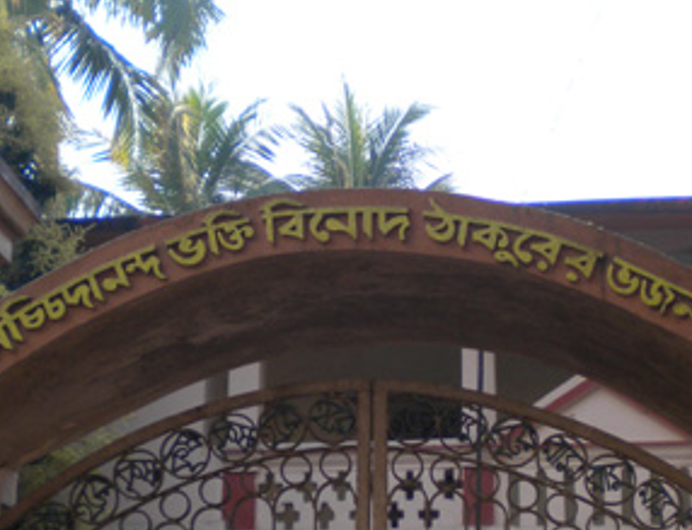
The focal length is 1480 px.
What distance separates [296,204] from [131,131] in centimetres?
1459

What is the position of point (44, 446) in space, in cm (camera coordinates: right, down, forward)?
(-137, 82, 672)

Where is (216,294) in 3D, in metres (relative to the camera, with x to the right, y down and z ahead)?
(-0.51, 0.11, 5.84)

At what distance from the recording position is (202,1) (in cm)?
1983

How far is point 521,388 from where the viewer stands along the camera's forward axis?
54.8 feet

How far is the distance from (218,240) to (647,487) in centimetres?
210

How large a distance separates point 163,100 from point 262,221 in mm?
14806

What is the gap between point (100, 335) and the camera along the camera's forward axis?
18.8ft

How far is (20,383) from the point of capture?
5.75m

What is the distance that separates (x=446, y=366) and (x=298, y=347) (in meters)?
9.88

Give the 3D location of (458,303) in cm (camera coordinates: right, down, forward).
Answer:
(47, 16, 618)

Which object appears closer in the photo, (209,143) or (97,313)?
(97,313)

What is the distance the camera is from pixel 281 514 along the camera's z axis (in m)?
6.48

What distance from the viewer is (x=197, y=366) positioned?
21.8 ft

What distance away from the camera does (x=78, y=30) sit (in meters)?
19.8

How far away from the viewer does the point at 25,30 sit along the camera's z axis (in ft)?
62.6

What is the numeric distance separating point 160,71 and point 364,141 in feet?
9.83

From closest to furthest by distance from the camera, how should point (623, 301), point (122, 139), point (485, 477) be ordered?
point (623, 301) → point (485, 477) → point (122, 139)

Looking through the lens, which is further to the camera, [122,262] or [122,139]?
[122,139]

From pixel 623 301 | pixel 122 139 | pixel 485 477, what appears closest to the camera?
pixel 623 301

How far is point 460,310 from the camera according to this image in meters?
6.28

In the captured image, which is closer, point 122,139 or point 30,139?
point 30,139

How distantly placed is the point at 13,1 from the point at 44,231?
6.99m
